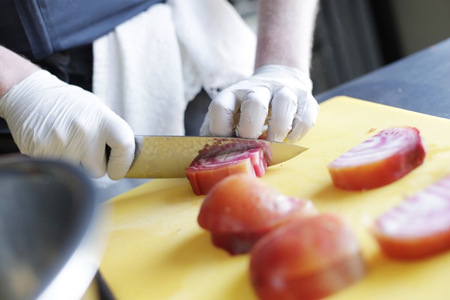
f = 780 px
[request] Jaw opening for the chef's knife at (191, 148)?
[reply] 36 mm.
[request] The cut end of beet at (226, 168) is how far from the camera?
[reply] 675 mm.
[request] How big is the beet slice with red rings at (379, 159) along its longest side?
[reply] 79 mm.
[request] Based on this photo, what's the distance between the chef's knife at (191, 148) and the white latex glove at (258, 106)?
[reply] 73 mm.
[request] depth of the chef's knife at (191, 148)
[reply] 710 mm.
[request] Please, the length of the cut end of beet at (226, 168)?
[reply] 73 mm.
